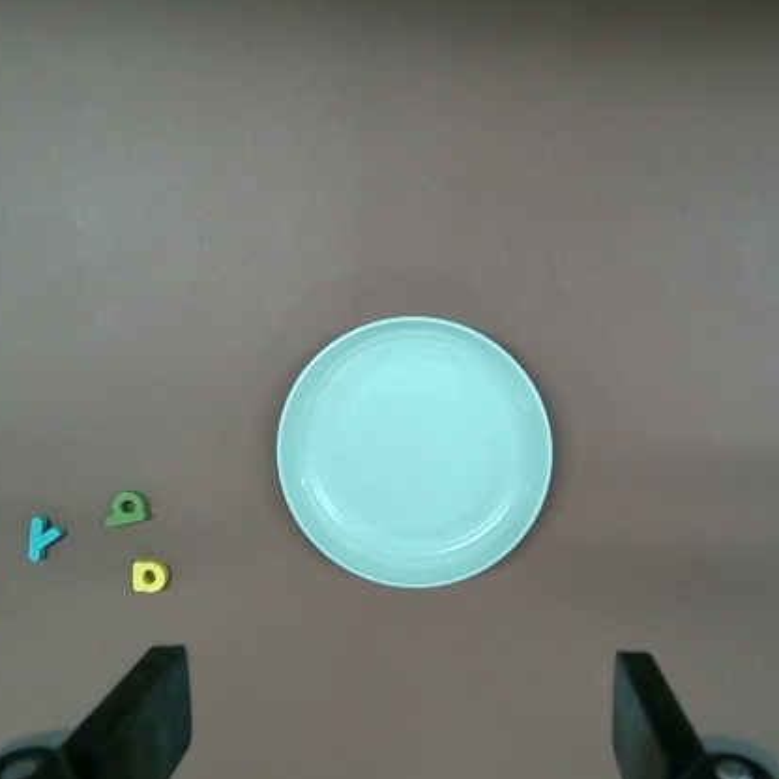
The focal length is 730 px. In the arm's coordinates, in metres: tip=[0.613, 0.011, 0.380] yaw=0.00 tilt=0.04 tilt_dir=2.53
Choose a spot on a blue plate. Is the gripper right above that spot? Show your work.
Blue plate: pixel (416, 429)
Where the gripper would land: (451, 435)
Offset right in the picture ≈ -0.025 m
Offset up in the picture ≈ 0.005 m
Picture right, in the arm's axes = (cos(yaw), sin(yaw)) = (cos(0.00), sin(0.00)) = (1.000, 0.000)
Picture up, in the arm's axes = (-sin(yaw), cos(yaw)) = (0.000, 1.000)
Move = offset right · picture right + offset up · picture up = -0.025 · (1.000, 0.000) + 0.005 · (0.000, 1.000) = (-0.025, 0.005) m
New position = tip + move = (0.613, 0.011) + (-0.025, 0.005) = (0.588, 0.016) m
Length of the move = √((-0.025)² + 0.005²) = 0.025 m
Lined up (within 0.02 m)? 0.025 ≥ 0.02, so no
